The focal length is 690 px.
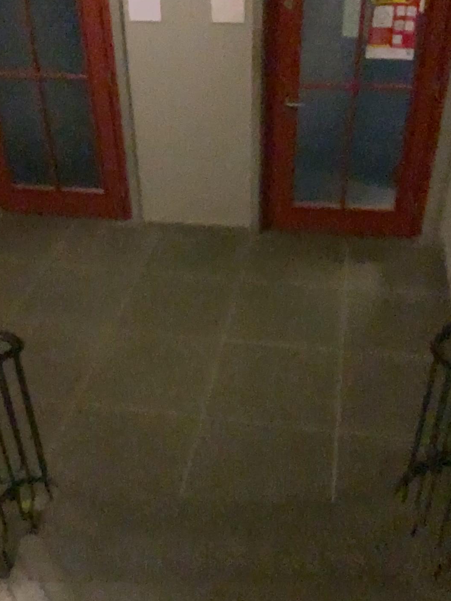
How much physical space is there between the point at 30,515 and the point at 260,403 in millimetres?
1449

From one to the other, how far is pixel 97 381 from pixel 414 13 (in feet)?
9.72

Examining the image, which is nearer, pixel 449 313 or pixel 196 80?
pixel 449 313

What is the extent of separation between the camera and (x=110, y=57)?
4.73m

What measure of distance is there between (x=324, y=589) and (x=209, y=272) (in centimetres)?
274

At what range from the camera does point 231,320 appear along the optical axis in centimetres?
438

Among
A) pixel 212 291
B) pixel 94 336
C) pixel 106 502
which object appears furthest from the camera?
pixel 212 291

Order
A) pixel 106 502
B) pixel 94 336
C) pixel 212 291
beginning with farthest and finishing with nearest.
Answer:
pixel 212 291, pixel 94 336, pixel 106 502

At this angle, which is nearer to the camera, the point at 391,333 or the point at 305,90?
the point at 391,333

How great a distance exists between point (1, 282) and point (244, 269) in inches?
66.6

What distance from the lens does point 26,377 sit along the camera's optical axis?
12.9 ft

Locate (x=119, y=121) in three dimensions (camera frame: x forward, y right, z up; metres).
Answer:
(4.95, -0.76, 1.28)

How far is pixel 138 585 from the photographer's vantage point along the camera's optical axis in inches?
95.1

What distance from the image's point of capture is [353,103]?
470 centimetres

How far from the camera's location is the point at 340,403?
3.76 metres

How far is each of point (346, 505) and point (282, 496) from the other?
11.5 inches

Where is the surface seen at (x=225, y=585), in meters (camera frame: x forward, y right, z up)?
(2.42, 0.00, -1.02)

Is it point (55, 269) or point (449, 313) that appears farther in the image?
point (55, 269)

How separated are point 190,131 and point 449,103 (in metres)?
1.76

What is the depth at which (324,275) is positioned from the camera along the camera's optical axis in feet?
15.7

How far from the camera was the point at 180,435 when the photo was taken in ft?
11.7

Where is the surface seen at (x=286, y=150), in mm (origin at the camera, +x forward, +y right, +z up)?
(4928, 431, 1064)

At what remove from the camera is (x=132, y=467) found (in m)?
3.35
